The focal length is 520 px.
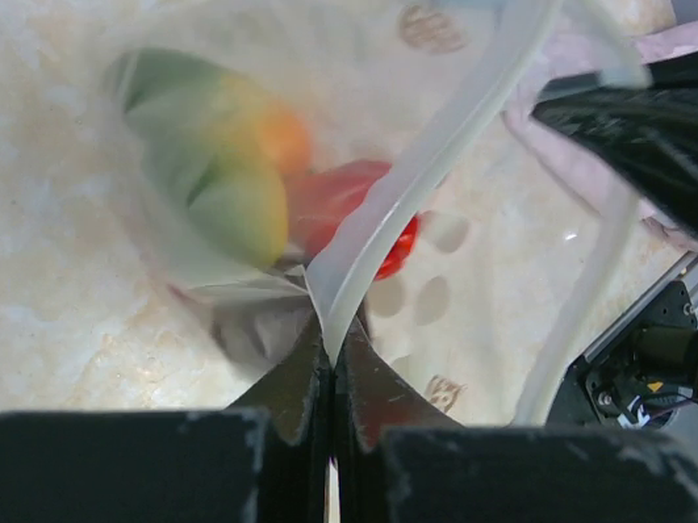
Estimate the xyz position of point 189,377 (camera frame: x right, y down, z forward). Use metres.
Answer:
(-0.110, 0.081, 0.352)

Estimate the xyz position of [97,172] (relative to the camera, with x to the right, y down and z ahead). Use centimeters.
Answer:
(-16.0, -5.7, 32.1)

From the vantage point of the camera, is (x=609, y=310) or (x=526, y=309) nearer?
(x=526, y=309)

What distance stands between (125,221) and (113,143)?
0.165ft

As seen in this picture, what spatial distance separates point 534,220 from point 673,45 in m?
0.26

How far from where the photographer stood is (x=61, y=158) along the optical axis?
0.31 m

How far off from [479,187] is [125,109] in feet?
0.99

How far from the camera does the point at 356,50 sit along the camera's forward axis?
402 millimetres

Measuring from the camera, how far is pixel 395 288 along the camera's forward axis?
42.5 cm

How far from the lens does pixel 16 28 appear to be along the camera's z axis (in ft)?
0.97

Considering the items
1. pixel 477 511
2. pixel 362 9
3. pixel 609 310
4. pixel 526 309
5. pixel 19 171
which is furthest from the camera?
pixel 609 310

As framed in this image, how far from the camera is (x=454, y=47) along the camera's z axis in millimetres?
446

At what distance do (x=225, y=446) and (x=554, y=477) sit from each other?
2.1 centimetres

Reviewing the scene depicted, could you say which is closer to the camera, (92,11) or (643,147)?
(643,147)

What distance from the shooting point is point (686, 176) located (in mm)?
174

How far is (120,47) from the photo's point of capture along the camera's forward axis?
12.79 inches

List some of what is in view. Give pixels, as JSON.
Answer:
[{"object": "zipper strip", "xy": [458, 139]}]

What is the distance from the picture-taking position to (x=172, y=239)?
328mm
